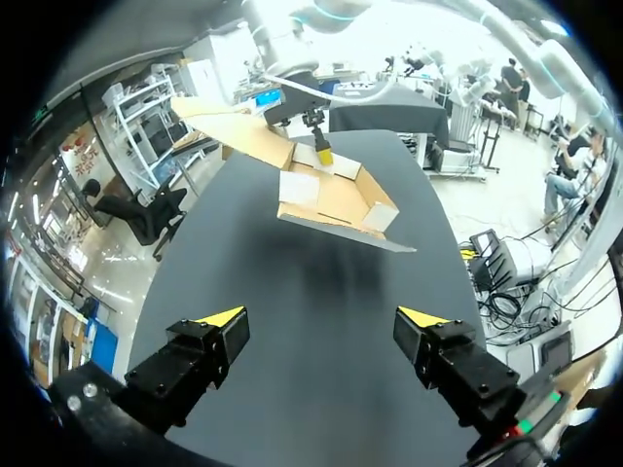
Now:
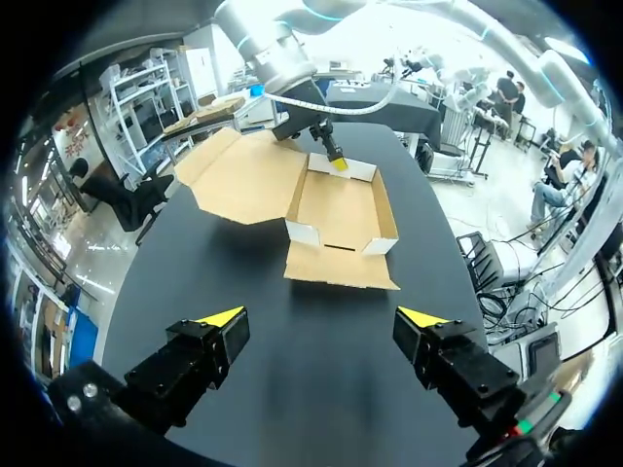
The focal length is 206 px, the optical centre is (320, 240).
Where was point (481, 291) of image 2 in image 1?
[495, 291]
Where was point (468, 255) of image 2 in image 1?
[482, 254]
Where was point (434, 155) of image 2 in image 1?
[444, 152]
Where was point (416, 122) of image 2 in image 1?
[423, 121]
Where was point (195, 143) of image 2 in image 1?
[206, 154]
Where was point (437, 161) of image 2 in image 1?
[447, 159]
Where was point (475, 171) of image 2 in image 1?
[486, 166]
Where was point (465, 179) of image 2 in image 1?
[477, 175]
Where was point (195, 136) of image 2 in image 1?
[206, 149]
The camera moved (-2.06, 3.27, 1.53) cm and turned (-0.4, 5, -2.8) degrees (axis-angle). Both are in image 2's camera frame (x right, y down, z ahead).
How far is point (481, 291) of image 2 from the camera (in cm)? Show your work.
Match in image 1: (495, 291)
Lens distortion: too large to triangulate
Depth by eye ≈ 86.2 cm
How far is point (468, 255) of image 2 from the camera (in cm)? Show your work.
Match in image 1: (482, 254)
Lens distortion: too large to triangulate
Depth by eye ≈ 103.3 cm
